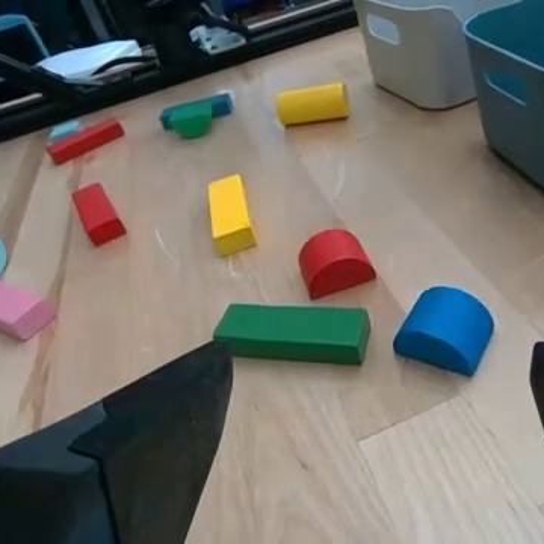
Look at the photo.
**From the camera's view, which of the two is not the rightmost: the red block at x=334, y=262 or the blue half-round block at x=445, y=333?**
The red block

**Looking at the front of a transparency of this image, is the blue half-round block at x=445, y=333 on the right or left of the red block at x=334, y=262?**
Right

